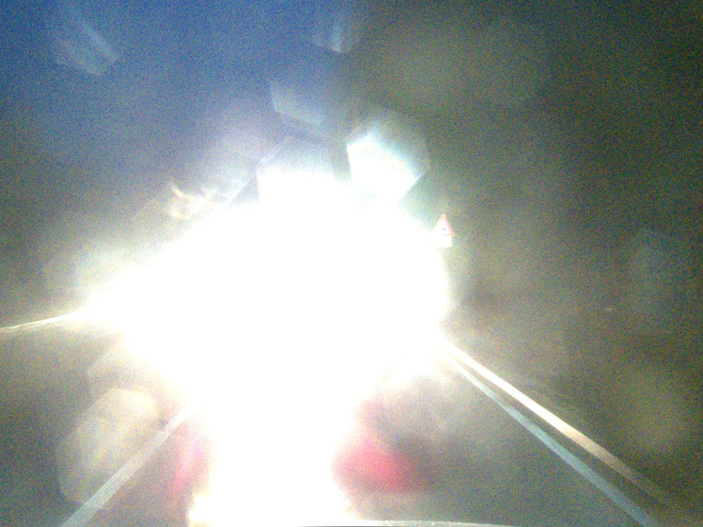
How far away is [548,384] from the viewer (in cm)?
935

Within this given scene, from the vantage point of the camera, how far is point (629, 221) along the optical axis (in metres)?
15.3

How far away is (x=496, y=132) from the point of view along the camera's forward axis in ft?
77.9

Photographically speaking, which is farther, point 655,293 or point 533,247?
point 533,247

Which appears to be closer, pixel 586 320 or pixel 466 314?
pixel 586 320

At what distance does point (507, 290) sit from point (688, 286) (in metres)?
9.13

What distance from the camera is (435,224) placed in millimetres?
24445

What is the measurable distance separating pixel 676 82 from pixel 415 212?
13.5 metres

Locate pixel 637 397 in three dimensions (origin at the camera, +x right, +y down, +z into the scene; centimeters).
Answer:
(348, 155, 864)

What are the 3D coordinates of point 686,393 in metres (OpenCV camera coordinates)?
(3.73, 1.38, 7.92)

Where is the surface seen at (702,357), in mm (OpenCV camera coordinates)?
(4192, 1068, 8469)

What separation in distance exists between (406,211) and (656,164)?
12289mm

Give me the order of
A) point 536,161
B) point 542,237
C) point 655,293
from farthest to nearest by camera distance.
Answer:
point 536,161 > point 542,237 > point 655,293

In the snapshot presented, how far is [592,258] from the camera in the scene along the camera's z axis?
15.7m

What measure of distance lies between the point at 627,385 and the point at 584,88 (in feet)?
30.7

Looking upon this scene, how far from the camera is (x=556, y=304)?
15250mm

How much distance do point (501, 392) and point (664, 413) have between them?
73.6 inches

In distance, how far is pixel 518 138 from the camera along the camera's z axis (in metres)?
22.3

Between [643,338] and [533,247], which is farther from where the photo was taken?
[533,247]

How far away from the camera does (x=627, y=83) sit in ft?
47.9

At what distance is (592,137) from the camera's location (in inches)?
678

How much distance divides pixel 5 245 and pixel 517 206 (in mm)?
20795

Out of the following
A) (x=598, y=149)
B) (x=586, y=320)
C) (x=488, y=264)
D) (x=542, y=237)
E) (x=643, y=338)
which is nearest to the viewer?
(x=643, y=338)
